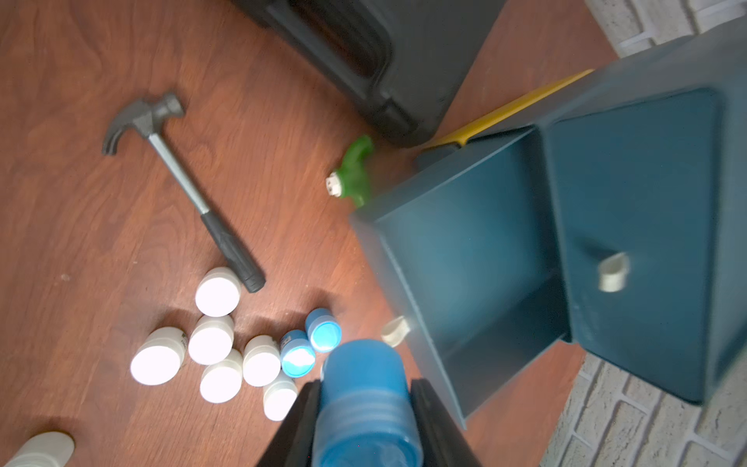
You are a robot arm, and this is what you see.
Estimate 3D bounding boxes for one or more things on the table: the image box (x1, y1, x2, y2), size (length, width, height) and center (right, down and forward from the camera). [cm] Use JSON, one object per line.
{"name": "claw hammer", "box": [102, 93, 265, 293], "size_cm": [16.7, 6.2, 1.8], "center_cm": [-15.8, -1.7, 22.6]}
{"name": "white bottle", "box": [130, 327, 188, 385], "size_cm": [3.5, 3.3, 3.6], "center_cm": [-18.5, 9.7, 22.5]}
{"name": "white bottle", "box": [195, 267, 241, 317], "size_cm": [3.7, 3.2, 3.5], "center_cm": [-14.0, 4.6, 23.6]}
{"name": "white bottle", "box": [188, 316, 234, 365], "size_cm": [3.5, 3.2, 3.6], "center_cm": [-14.8, 8.7, 23.9]}
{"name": "white bottle", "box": [243, 335, 281, 387], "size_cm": [3.6, 3.1, 3.5], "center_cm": [-11.3, 11.7, 26.0]}

